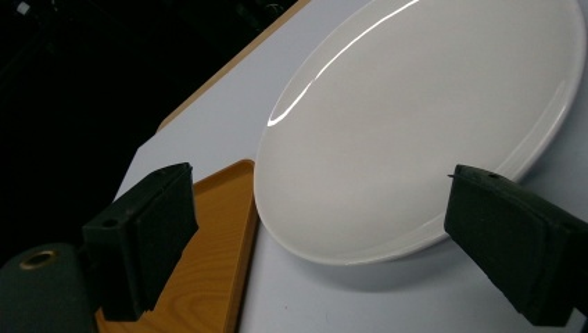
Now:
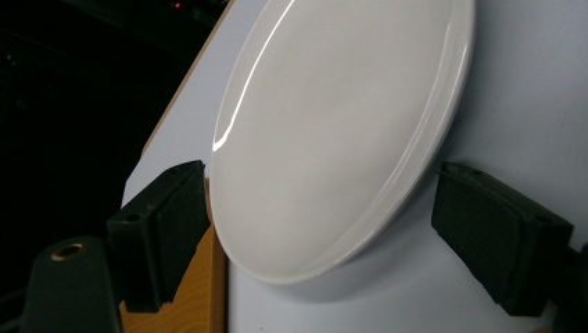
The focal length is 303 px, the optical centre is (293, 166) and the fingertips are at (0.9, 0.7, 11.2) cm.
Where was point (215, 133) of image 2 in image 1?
[273, 112]
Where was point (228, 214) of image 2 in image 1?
[270, 186]
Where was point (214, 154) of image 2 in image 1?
[267, 130]
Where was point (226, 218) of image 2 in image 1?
[268, 189]
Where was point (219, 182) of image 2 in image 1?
[267, 156]
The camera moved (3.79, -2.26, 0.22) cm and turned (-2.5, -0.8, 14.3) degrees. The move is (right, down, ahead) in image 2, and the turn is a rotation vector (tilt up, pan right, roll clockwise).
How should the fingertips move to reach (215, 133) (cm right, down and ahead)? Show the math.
Same point in image 1: (273, 112)
Lens distortion: small
Corrected for the turn = (273, 112) rotated by (2.5, 0.8, -14.3) degrees = (263, 105)
Parallax in x = 263 − 215 = 48 px
Pixels from centre = 263 − 293 = -30 px
Depth = (focal length × move right − pixels from centre × move ahead) / parallax = (303 × 3.79 − (-30) × 0.22) / 48 = (1148.37 − (-6.6)) / 48 = 1154.97 / 48 = 24.1 cm
Right of the camera = (x − centre x) × depth / focal length = (215 − 293) × 24.1 / 303 = -6.2 cm
Down from the camera = (y − centre y) × depth / focal length = (133 − 166) × 24.1 / 303 = -2.6 cm
From the fingertips = (right, down, depth) − fingertips = (-6.2, -2.6, 24.1) − (0.9, 0.7, 11.2) = (-7.1, -3.3, 12.9) cm
Between the fingers? no
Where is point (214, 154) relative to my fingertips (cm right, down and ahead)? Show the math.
Same point in image 1: (267, 130)
Lens distortion: small
Corrected for the turn = (267, 130) rotated by (2.5, 0.8, -14.3) degrees = (261, 124)
Parallax in x = 261 − 214 = 47 px
Pixels from centre = 261 − 293 = -32 px
Depth = (focal length × move right − pixels from centre × move ahead) / parallax = (303 × 3.79 − (-32) × 0.22) / 47 = (1148.37 − (-7.04)) / 47 = 1155.41 / 47 = 24.6 cm
Right of the camera = (x − centre x) × depth / focal length = (214 − 293) × 24.6 / 303 = -6.4 cm
Down from the camera = (y − centre y) × depth / focal length = (154 − 166) × 24.6 / 303 = -1.0 cm
From the fingertips = (right, down, depth) − fingertips = (-6.4, -1.0, 24.6) − (0.9, 0.7, 11.2) = (-7.3, -1.7, 13.4) cm
Between the fingers? no
